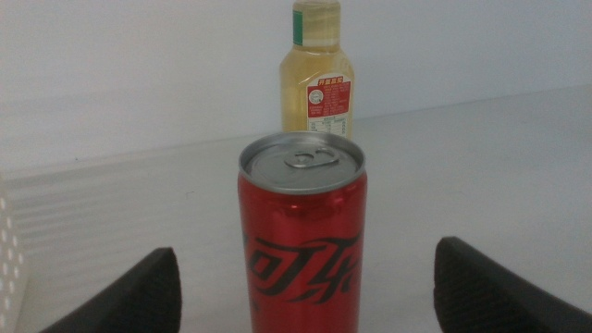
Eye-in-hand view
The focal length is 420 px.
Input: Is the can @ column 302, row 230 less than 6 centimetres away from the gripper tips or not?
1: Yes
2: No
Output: 1
